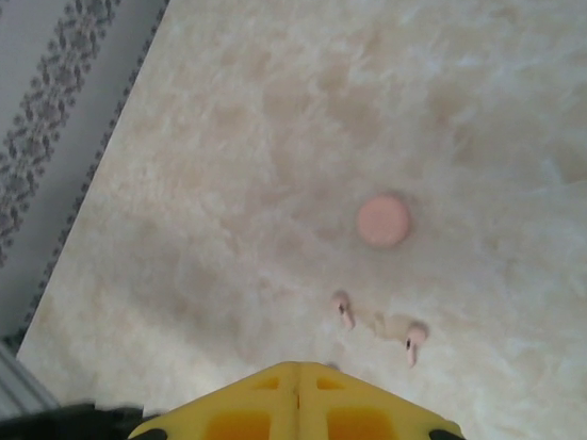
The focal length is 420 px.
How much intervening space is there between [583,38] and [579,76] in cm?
3.5

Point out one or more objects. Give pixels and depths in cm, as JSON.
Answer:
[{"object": "bench", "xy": [489, 125], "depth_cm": 37.5}]

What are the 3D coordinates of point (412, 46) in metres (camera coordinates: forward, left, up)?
(0.433, -0.124, 0.180)

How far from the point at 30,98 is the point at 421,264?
597mm

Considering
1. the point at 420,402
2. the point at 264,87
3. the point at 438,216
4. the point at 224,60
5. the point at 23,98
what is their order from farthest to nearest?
the point at 23,98 > the point at 224,60 > the point at 264,87 > the point at 438,216 > the point at 420,402

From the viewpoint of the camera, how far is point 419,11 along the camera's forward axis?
1.444 feet

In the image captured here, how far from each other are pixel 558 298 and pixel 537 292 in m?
0.015

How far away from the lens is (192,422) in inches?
2.59

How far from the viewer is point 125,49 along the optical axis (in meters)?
0.707

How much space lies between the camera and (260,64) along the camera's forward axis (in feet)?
1.753

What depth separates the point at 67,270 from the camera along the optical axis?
62.2 centimetres

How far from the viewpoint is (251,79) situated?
1.755ft

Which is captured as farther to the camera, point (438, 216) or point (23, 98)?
point (23, 98)

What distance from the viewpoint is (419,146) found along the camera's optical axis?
0.402 meters

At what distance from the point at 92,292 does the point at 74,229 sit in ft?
0.387

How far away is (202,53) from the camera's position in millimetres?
596

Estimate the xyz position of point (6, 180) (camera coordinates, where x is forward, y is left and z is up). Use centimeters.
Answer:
(61.9, 42.5, 5.8)

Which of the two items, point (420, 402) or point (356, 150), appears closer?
point (420, 402)
